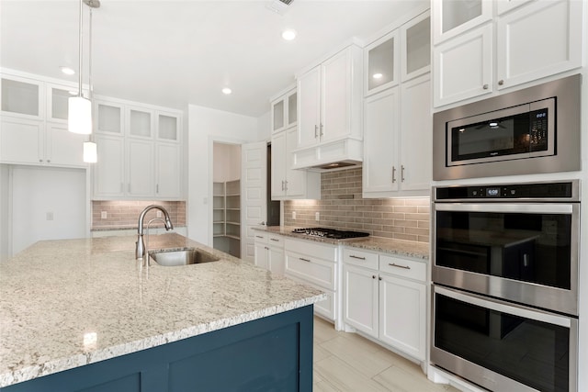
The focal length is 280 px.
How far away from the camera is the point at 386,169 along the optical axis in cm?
254

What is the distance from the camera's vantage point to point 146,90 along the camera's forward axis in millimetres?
3949

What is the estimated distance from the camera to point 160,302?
1039 millimetres

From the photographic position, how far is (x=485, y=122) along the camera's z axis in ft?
5.48

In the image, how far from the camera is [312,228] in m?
3.85

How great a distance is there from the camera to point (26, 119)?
346cm

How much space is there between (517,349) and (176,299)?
5.92ft

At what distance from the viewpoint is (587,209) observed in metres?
1.30

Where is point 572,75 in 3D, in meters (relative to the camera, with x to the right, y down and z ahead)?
(1.34, -0.58, 1.33)

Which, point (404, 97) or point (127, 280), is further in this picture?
point (404, 97)

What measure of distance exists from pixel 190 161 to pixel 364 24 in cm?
324

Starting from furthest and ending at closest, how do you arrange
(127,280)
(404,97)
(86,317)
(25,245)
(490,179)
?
(25,245) → (404,97) → (490,179) → (127,280) → (86,317)

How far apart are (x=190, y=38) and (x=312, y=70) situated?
1301 millimetres

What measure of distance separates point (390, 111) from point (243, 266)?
6.17 feet

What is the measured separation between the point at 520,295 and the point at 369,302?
115cm

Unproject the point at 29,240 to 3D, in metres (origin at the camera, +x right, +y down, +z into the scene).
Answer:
(-3.66, 0.62, 3.85)

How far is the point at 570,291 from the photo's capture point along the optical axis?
52.5 inches

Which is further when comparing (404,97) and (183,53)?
(183,53)

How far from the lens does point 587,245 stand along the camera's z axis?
1293mm

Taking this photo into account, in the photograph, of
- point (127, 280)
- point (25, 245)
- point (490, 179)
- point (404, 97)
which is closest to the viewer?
point (127, 280)

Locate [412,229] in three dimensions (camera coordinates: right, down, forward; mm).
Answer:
(1122, 323, 2643)

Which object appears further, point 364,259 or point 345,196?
point 345,196

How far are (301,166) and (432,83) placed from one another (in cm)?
172
